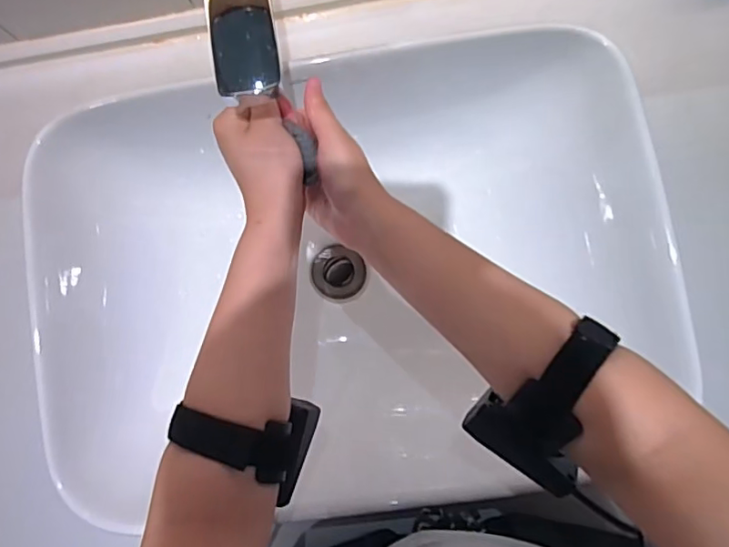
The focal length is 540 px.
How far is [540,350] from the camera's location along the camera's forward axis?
0.327 metres

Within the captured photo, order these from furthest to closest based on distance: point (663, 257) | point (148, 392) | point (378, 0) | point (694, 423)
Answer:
1. point (378, 0)
2. point (148, 392)
3. point (663, 257)
4. point (694, 423)

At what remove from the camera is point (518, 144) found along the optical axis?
0.536 meters

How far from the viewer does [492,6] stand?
601 mm

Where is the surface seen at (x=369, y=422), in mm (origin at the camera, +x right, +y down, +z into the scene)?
(2, 141, 544)

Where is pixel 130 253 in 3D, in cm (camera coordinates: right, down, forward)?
(-23.3, -2.0, 51.6)

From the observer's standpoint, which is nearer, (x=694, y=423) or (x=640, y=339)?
(x=694, y=423)

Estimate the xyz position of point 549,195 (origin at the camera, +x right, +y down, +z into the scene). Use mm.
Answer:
(177, -79, 548)

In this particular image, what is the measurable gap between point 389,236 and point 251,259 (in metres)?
0.094

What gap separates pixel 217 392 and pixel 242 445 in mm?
36

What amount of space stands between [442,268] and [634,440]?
0.435 feet

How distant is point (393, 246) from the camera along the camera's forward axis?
0.365 m

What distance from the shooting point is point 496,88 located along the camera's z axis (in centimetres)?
49.9

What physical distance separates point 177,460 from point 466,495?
0.813 ft

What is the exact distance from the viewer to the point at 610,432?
1.014ft

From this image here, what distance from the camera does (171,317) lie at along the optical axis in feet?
1.803

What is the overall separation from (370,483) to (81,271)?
1.059 feet

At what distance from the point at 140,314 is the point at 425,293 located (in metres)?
0.311

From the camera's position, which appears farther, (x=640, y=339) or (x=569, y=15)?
(x=569, y=15)

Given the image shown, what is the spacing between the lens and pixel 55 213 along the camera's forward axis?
0.451 metres

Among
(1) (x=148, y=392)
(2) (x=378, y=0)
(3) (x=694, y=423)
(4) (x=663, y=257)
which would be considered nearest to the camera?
(3) (x=694, y=423)

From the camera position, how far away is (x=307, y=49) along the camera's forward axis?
58.5 centimetres

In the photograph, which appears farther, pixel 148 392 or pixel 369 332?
pixel 369 332
